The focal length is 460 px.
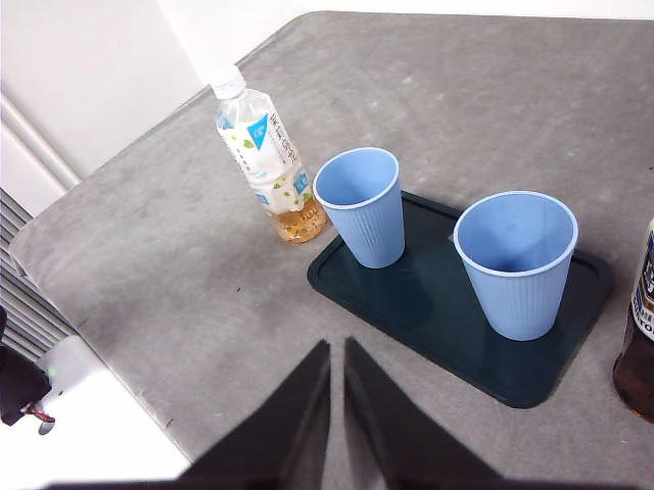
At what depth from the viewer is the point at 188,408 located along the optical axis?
0.442 m

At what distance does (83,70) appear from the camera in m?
1.216

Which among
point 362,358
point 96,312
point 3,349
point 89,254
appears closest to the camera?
point 362,358

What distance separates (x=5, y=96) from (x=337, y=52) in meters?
0.854

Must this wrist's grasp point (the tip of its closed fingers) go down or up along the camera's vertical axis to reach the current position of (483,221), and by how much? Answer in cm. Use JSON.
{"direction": "up", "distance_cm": 4.8}

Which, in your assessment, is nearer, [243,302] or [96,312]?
[243,302]

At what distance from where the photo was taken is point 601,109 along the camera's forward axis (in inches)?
21.12

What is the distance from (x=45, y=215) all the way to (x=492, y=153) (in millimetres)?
708

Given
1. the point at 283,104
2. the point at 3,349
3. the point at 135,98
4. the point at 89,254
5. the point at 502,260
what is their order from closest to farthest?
1. the point at 502,260
2. the point at 3,349
3. the point at 89,254
4. the point at 283,104
5. the point at 135,98

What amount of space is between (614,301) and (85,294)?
599 mm

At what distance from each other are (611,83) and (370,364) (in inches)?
23.77

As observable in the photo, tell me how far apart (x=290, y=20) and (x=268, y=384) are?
2.739 ft

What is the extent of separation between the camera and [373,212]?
1.350 feet

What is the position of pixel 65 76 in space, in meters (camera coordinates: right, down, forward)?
(-0.694, -0.433, 1.193)

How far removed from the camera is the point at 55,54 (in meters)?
1.159

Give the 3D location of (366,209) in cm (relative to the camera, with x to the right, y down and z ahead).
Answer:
(2.8, -3.0, 40.5)

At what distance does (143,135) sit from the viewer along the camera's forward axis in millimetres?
855

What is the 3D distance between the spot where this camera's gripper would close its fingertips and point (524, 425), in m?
0.285

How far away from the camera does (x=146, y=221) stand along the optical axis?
0.670 m

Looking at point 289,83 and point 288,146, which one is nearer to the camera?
point 288,146

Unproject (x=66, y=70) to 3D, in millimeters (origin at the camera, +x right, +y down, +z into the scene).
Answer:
(-690, -445, 1191)

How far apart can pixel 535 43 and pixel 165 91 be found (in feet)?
3.582

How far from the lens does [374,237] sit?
0.438 metres

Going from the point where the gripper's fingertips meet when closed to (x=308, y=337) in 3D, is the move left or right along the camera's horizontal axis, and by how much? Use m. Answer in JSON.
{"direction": "left", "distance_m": 0.028}

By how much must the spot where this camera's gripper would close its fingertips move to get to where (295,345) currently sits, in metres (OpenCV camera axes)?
(-0.040, 0.071, 0.330)

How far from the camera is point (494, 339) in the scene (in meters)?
0.393
